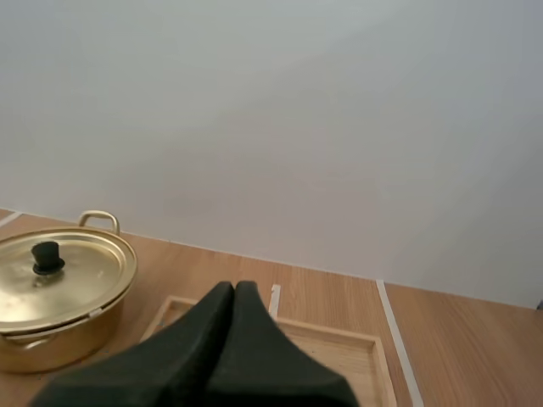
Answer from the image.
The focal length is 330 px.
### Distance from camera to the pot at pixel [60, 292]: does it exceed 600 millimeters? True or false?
False

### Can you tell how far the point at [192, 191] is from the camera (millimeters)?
507 millimeters

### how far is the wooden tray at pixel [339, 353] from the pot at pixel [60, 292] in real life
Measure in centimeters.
29.9 centimeters

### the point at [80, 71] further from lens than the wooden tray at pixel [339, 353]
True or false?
True

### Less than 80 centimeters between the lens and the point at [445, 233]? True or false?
True

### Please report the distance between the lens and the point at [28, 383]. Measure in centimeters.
30.0 centimeters

